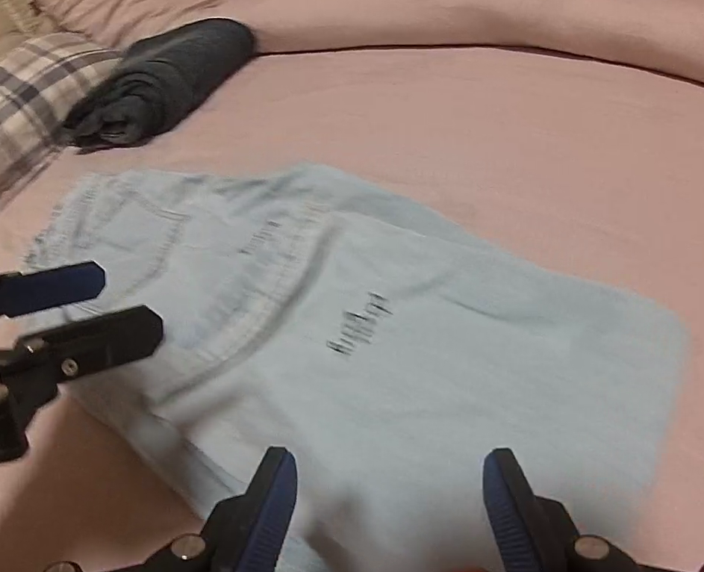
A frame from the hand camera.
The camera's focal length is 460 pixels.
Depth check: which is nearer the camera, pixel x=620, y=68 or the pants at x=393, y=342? The pants at x=393, y=342.
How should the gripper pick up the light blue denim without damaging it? Pinch a fabric edge gently
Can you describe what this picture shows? Black gripper fingers are over a light blue denim garment lying on a pink bed cover, with a rolled dark garment and a plaid fabric item behind it.
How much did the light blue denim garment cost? I can't tell its price from the photo.
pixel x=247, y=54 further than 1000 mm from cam No.
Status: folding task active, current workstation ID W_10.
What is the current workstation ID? W_10
